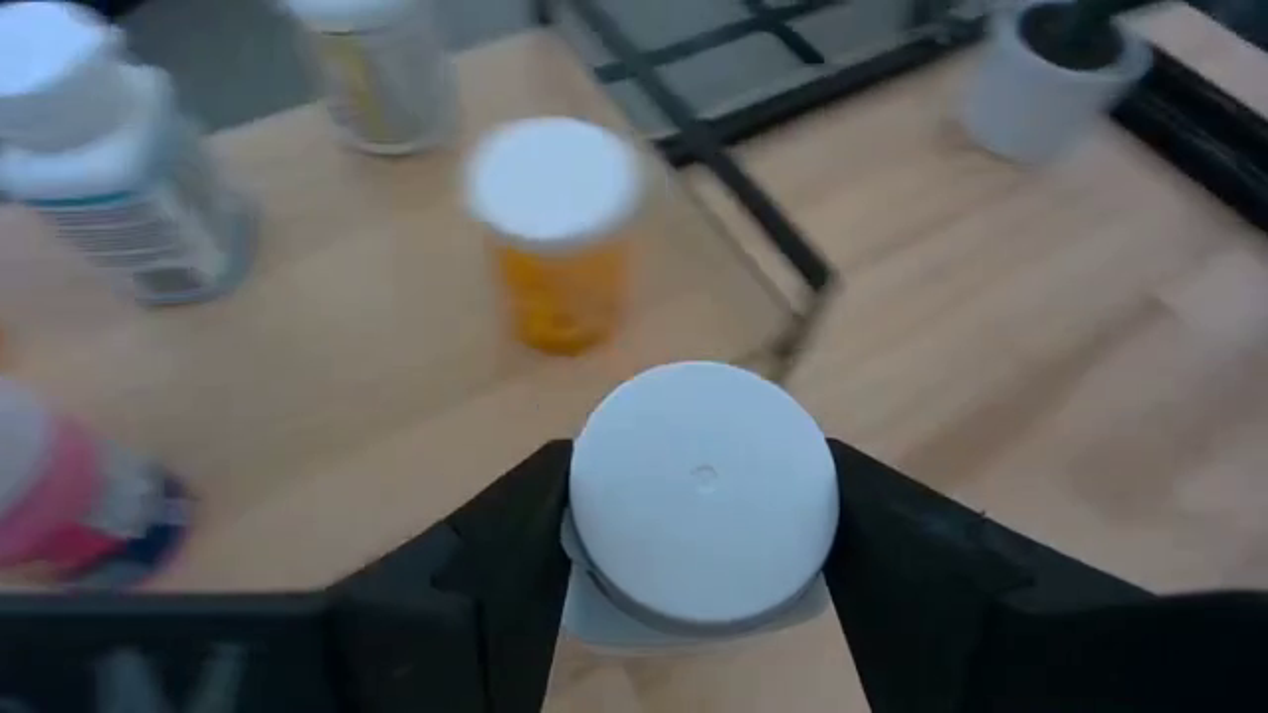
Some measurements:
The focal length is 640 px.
- Suppose the small white bottle at <107, 165> stays put and the orange bottle at <551, 167> gets nudged away from it. Seen from the camera, does the orange bottle at <551, 167> slide left or right?
- Right.
- Which appears later when sweeping across the photo from right to left, the white cap at <702, 482> or the small white bottle at <107, 165>?
- The small white bottle.
- Does the small white bottle at <107, 165> fall short of being as far from the camera as the white cap at <702, 482>?
- No.
- If a sonar at the camera pinged, whose echo would come back first, the small white bottle at <107, 165> or the white cap at <702, 482>?
- The white cap.
